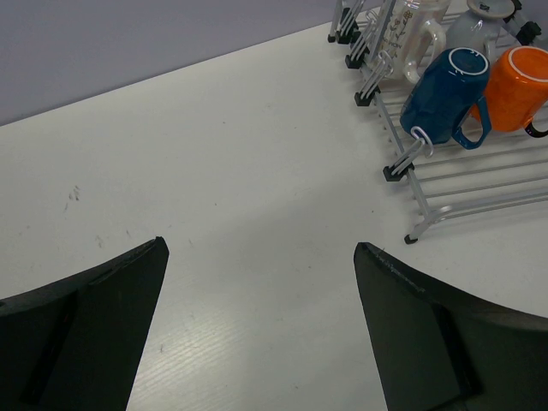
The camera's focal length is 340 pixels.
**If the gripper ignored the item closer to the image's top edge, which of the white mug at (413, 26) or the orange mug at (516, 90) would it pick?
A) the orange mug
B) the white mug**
A) the orange mug

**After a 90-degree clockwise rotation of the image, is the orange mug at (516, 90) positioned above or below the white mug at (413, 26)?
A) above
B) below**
B) below

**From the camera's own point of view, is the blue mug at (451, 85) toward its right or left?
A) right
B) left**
A) right

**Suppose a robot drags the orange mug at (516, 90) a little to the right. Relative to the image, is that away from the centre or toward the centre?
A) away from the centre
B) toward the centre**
A) away from the centre

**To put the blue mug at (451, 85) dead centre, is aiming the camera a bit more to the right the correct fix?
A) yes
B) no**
A) yes

